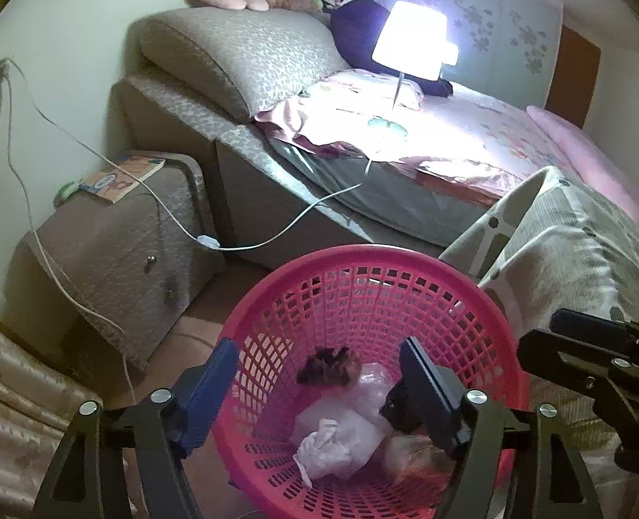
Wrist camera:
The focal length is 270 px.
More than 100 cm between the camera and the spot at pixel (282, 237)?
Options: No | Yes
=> No
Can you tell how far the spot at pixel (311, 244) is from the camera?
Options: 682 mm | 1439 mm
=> 682 mm
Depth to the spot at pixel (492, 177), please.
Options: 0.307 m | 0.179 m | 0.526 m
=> 0.526 m
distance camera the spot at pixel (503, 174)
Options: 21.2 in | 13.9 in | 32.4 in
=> 21.2 in
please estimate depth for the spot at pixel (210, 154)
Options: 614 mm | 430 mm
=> 614 mm
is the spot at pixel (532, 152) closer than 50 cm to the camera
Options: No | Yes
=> No
